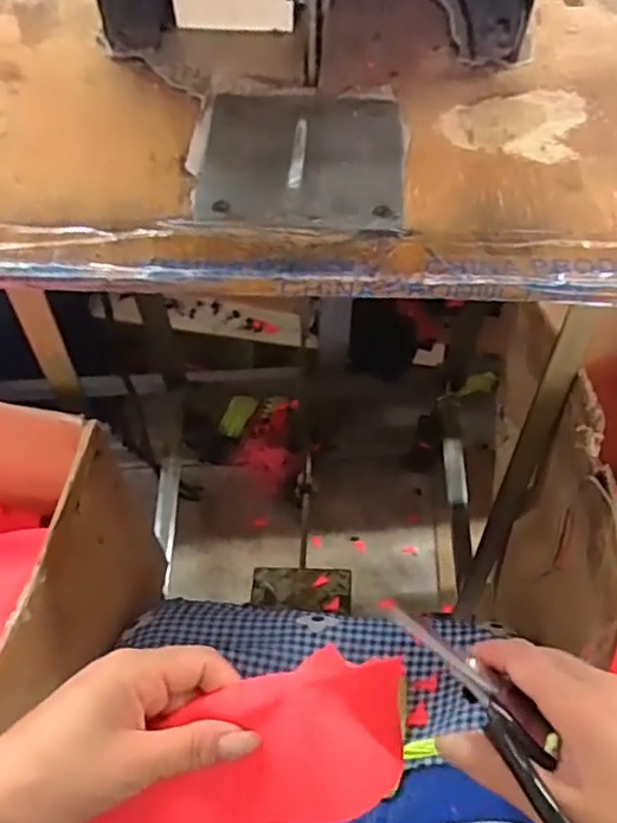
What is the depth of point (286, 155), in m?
0.435
